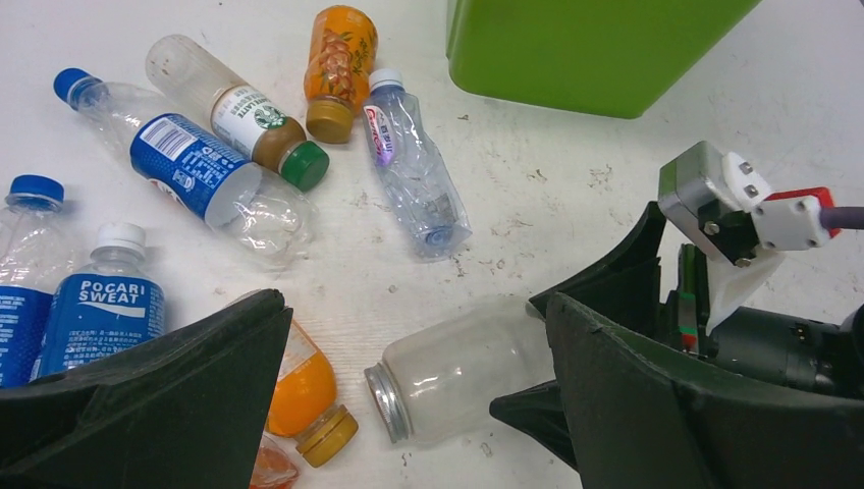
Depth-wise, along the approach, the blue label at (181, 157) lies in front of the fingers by 6.9 inches.
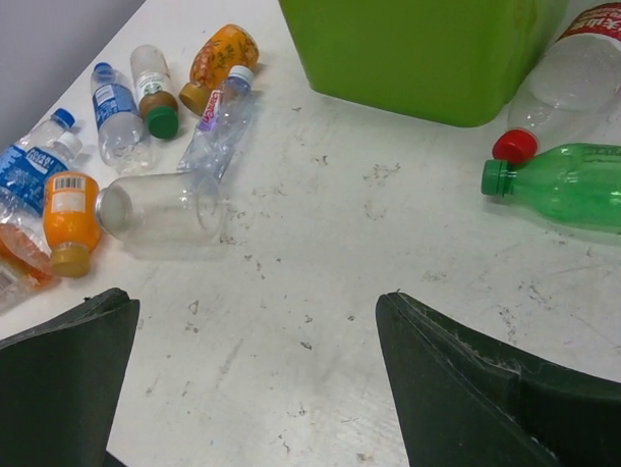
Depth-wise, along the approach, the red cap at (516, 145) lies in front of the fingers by 8.5 inches.
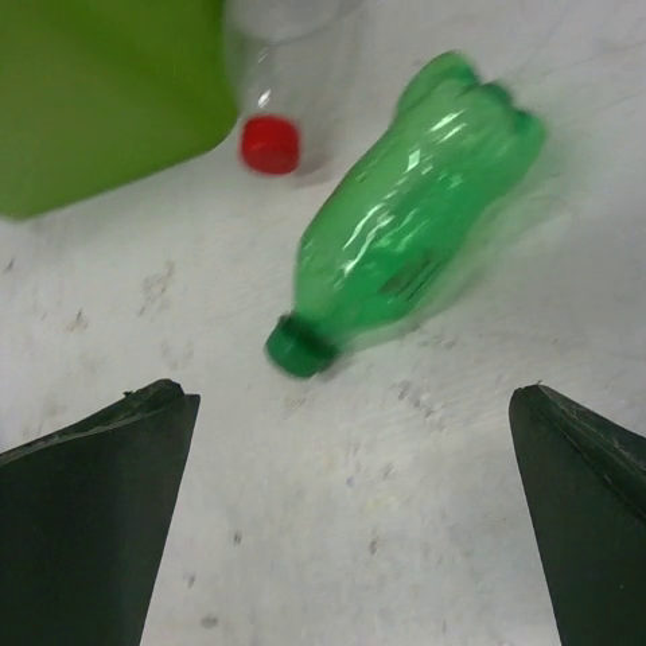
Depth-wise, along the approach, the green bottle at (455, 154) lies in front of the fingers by 4.6 inches.
